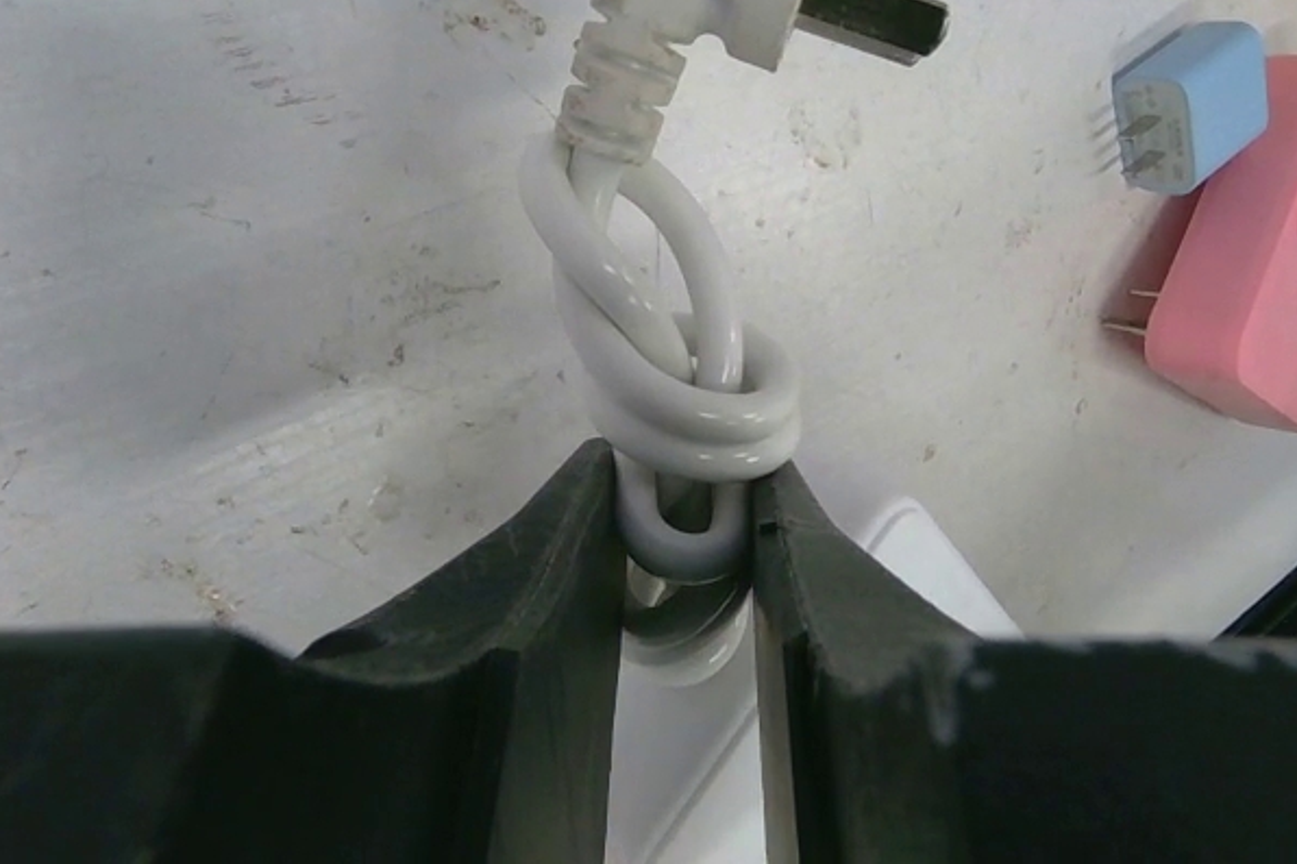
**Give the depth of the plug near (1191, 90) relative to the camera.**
I'd estimate 28.9 cm.

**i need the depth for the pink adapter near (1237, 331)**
It's 29.8 cm away.

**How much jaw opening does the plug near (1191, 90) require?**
Just about 4.8 cm.

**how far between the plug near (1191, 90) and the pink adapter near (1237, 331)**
approx 7.7 cm

